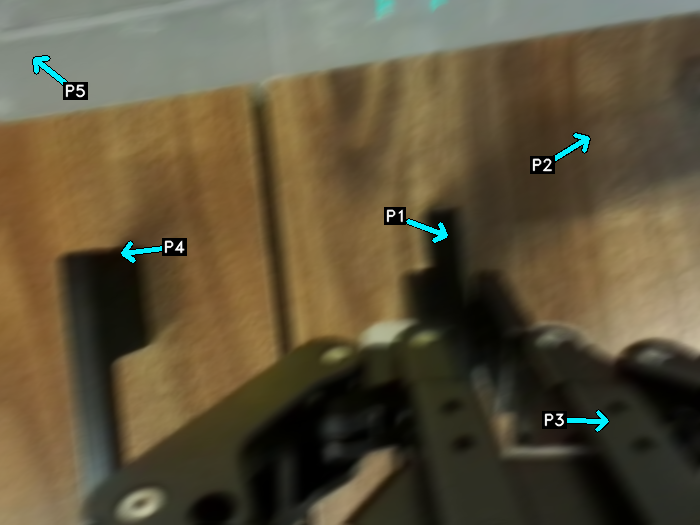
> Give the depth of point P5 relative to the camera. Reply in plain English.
60.0 centimetres or so.
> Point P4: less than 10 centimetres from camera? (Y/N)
N
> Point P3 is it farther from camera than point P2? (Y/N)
N
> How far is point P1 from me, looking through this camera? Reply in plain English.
16.8 centimetres.
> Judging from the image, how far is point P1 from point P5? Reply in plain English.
Looks like 58.2 centimetres.
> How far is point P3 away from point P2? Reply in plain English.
Looks like 10.6 centimetres.
